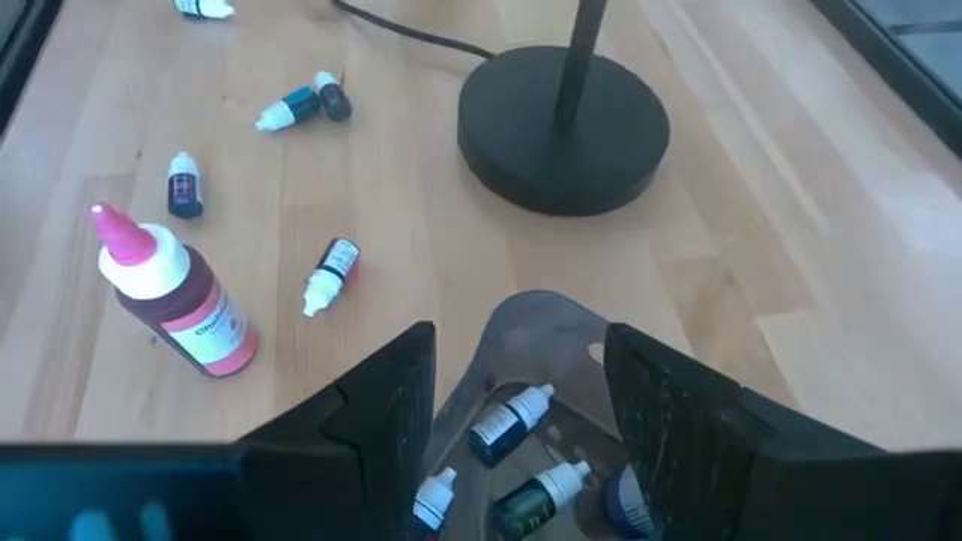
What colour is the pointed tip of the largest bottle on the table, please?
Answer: Pink
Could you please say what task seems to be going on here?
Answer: Collecting small bottles into a container
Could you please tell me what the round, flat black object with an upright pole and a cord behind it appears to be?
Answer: A stand or lamp base
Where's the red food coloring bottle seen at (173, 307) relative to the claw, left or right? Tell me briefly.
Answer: That's left.
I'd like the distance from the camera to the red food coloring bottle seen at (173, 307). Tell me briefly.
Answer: Approximately 19.3cm.
